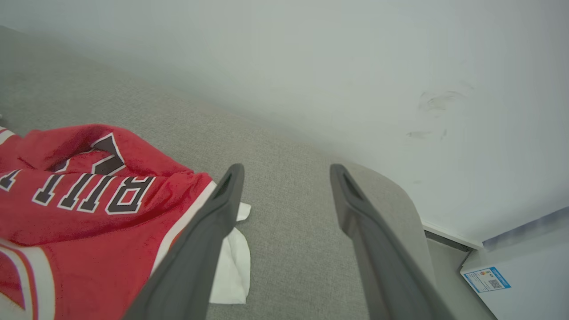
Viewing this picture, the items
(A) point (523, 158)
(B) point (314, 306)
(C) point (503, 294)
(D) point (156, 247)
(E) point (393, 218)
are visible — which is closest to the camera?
(D) point (156, 247)

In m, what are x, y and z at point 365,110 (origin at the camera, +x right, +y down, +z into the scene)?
(0.197, -0.114, 0.518)

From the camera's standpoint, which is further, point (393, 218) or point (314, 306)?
point (393, 218)

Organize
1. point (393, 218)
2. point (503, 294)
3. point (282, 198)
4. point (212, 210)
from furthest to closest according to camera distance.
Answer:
point (503, 294) > point (393, 218) > point (282, 198) > point (212, 210)

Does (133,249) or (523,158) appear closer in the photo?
(133,249)

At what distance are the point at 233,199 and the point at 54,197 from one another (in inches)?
7.56

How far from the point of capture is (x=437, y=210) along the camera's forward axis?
2.303 feet

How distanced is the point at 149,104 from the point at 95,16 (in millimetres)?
383

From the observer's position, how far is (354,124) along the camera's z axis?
552 mm

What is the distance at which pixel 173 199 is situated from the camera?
0.23 metres

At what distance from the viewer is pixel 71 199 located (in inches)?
7.02

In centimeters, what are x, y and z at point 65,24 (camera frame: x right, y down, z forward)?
(-57.7, -35.1, 53.3)

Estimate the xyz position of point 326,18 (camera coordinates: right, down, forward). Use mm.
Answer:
(82, -266, 408)

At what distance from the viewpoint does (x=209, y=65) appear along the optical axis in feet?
1.73

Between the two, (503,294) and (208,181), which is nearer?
(208,181)

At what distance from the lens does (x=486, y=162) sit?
539 mm

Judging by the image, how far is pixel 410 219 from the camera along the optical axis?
38.5 centimetres

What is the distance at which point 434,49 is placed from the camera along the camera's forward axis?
1.319 feet

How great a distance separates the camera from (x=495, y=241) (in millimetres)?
724

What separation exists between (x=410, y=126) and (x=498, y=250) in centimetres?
59.4

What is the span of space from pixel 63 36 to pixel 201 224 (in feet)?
2.74

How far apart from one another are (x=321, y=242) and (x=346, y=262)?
0.135 feet

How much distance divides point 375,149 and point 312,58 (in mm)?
296
